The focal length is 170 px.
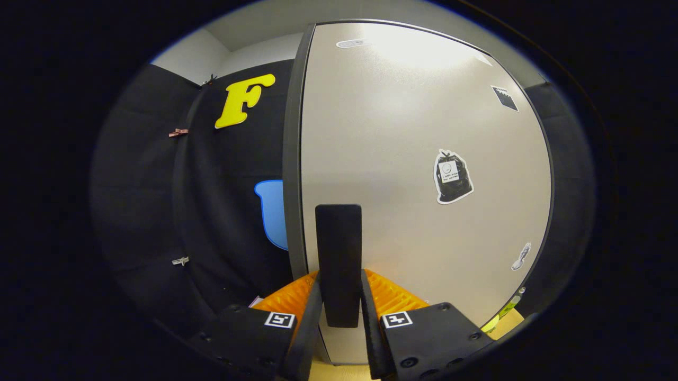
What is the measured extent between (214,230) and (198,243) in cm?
13.6

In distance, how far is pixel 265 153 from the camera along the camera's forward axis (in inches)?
21.14

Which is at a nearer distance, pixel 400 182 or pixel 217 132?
pixel 400 182

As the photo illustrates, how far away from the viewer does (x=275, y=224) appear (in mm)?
519

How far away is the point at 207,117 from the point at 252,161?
15.66 inches

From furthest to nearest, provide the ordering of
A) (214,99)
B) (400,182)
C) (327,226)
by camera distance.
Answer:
(214,99) > (400,182) > (327,226)

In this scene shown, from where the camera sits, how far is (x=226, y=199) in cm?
53.7

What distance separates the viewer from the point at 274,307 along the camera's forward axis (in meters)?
0.077

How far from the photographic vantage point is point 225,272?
0.554 meters

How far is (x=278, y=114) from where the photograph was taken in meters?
0.535

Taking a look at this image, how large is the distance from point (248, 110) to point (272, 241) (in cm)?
57.4

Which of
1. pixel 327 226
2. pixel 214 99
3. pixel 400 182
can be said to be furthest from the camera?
pixel 214 99

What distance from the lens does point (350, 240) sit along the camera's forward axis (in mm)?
106

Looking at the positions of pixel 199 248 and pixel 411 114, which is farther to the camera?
pixel 199 248

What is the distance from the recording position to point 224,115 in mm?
520

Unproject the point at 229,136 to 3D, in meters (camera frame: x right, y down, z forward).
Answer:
(-0.437, -0.270, 0.526)

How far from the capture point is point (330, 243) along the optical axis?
0.350ft

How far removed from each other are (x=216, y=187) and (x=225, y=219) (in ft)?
0.474

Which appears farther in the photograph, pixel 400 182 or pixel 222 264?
pixel 222 264

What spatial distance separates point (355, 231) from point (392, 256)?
2.31 inches

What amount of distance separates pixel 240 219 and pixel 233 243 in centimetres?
11.9

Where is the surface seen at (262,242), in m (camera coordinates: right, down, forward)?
(-0.286, 0.183, 0.555)

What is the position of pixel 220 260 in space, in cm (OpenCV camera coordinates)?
(-51.5, 30.1, 54.7)
